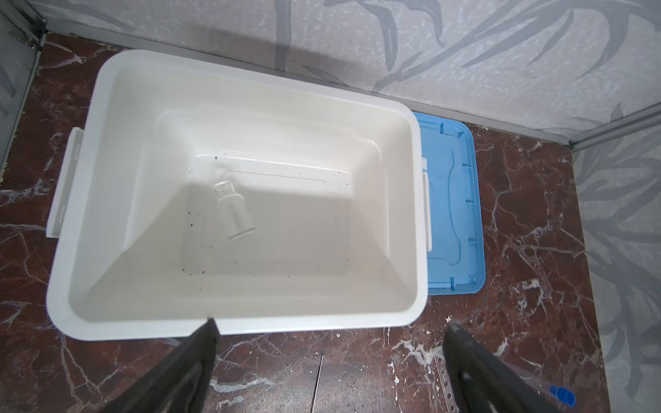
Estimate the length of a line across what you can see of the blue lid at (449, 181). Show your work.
Real size ~ 34.2 cm
Edge pixels: (444, 118), (458, 293)
Apparent size = sqrt((458 - 444)**2 + (293 - 118)**2) = 176 px
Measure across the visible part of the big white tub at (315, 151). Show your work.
Real size ~ 23.9 cm
Edge pixels: (229, 67), (238, 333)
Apparent size = sqrt((238 - 229)**2 + (333 - 67)**2) = 266 px
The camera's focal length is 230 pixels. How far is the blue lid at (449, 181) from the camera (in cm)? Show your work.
Distance from the camera = focal length * real size / apparent size = 230 * 34.2 / 176 = 44.7 cm
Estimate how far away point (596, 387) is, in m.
0.50
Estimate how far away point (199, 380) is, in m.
0.08
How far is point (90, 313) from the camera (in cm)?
18.1
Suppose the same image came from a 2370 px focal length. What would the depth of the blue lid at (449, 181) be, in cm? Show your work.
Distance from the camera = focal length * real size / apparent size = 2370 * 34.2 / 176 = 460.5 cm
